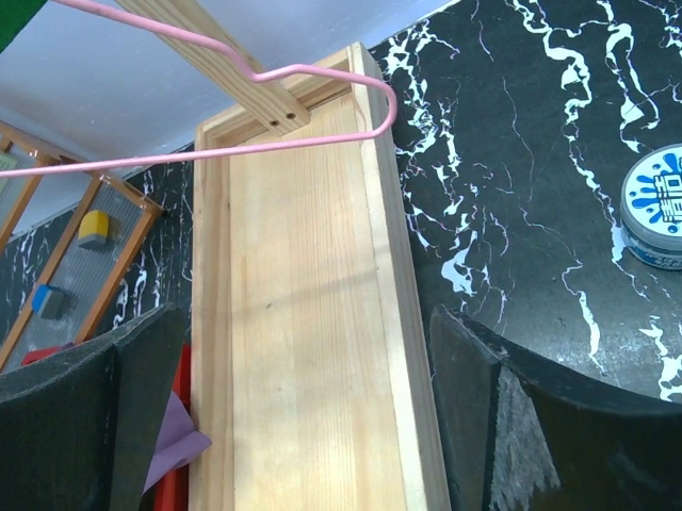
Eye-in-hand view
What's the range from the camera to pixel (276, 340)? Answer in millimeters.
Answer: roughly 486 mm
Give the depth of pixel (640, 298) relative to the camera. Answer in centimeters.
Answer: roughly 33.9 cm
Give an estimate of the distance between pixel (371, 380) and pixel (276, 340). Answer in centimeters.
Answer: roughly 11.9 cm
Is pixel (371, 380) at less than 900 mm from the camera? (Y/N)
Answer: Y
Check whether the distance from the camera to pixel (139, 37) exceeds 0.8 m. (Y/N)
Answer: N
